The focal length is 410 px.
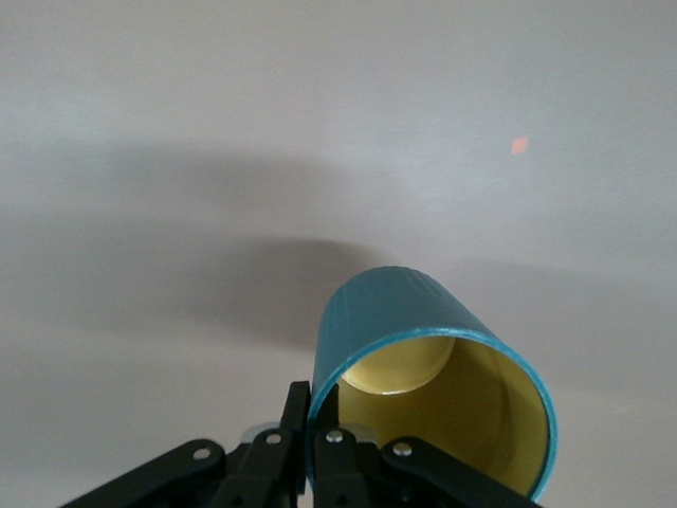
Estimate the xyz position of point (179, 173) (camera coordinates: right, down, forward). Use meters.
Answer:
(-0.115, -0.059, 0.291)

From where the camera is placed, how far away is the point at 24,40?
27.4cm

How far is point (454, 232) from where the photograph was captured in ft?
0.97

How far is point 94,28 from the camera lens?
272 mm

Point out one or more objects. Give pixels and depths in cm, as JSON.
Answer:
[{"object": "cup", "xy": [427, 385], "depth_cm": 21.4}]

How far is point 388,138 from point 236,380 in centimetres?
21.7

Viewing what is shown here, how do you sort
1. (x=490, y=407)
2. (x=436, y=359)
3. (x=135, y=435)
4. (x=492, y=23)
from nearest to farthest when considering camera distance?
1. (x=490, y=407)
2. (x=436, y=359)
3. (x=492, y=23)
4. (x=135, y=435)

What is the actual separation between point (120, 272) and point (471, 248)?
0.26 meters

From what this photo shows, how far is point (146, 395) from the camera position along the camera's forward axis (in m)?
0.33

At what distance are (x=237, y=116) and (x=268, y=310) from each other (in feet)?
0.46

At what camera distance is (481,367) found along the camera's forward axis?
7.36 inches

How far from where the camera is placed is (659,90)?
0.902 feet

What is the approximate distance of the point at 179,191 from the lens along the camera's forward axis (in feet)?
0.96

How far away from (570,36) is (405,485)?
0.971ft

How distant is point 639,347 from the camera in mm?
312

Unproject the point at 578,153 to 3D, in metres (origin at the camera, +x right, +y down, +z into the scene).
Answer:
(0.166, -0.071, 0.284)

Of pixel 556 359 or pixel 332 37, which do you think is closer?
pixel 332 37

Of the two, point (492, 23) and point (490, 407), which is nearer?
point (490, 407)
